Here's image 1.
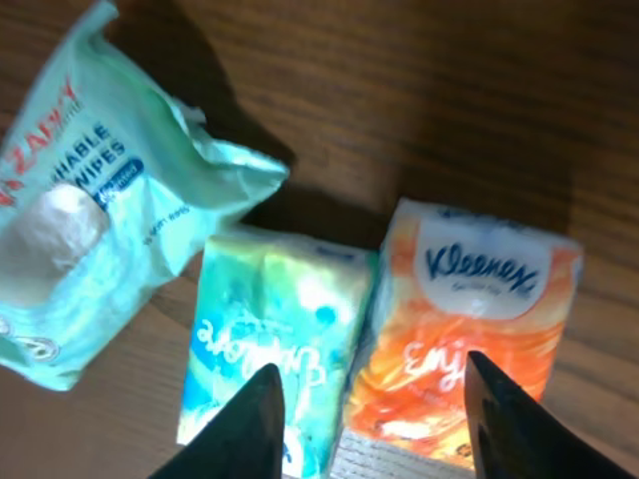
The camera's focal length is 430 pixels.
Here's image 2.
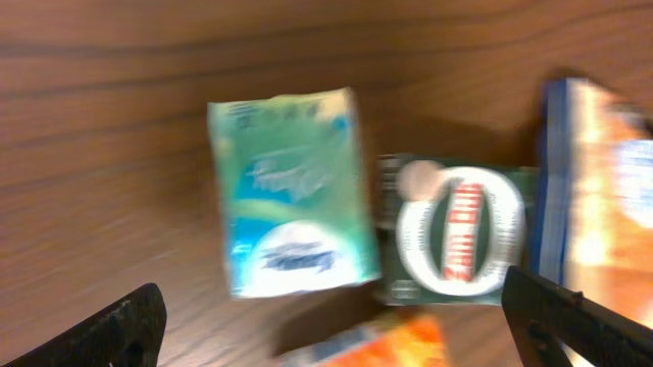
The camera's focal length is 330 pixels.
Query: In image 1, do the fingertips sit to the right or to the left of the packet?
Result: right
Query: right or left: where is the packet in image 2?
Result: right
